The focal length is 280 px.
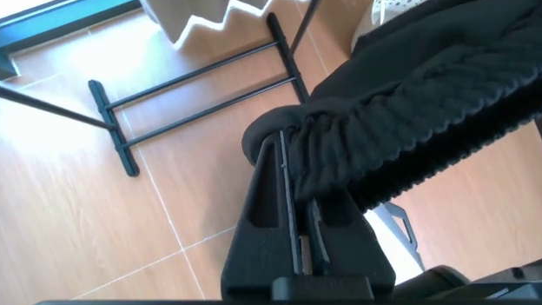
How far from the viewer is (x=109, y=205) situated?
43.93 inches

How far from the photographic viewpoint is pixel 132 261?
43.63 inches

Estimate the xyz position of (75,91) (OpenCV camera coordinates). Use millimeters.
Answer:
(-773, -240, 1115)

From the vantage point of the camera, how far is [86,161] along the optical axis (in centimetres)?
111.9

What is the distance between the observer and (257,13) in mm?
1206

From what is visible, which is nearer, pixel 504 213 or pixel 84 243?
pixel 84 243

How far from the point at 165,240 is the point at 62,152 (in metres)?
0.534

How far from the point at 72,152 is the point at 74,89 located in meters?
0.251

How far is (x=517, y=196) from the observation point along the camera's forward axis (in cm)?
127.6

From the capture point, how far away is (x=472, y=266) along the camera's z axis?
1.230 meters

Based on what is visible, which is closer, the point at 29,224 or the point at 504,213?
the point at 29,224

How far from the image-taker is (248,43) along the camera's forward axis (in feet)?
3.941

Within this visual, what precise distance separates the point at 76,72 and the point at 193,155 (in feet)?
1.834

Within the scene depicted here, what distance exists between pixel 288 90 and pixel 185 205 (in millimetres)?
638

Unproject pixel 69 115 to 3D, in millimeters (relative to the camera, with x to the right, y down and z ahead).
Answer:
(-590, -109, 825)

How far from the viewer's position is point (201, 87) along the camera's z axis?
117.7 cm

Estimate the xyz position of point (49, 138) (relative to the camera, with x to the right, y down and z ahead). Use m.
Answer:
(-0.875, -0.055, 1.112)

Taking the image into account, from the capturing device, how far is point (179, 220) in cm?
113.7

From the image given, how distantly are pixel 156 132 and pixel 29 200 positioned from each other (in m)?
0.549

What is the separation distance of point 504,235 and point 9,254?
2.027m
